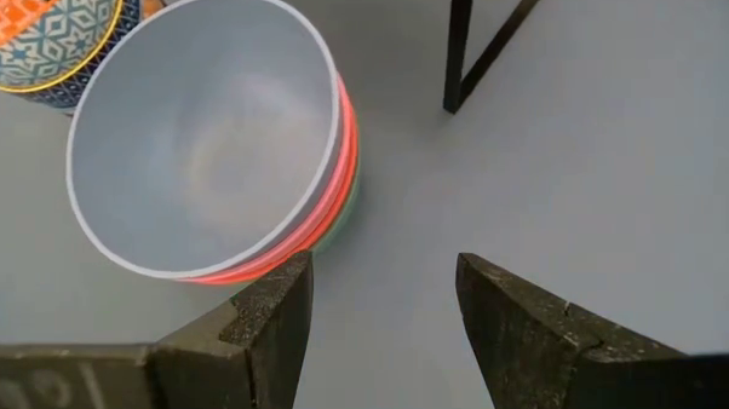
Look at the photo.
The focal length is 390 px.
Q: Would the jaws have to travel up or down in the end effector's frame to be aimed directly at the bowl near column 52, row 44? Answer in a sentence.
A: Move the gripper up.
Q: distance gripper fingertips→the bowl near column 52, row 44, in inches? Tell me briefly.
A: 9.6 in in a straight line.
